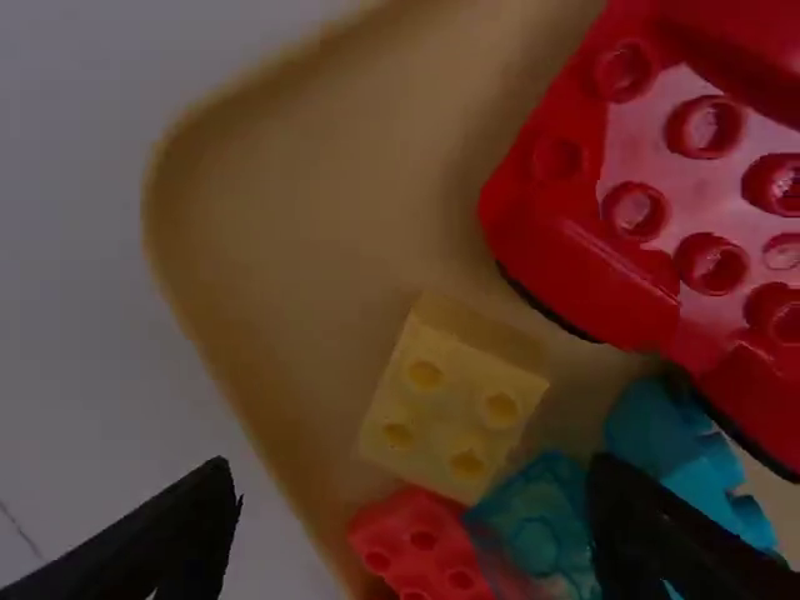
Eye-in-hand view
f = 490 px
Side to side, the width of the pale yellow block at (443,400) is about 3.4 cm.
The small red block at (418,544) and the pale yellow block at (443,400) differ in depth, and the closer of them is the pale yellow block.
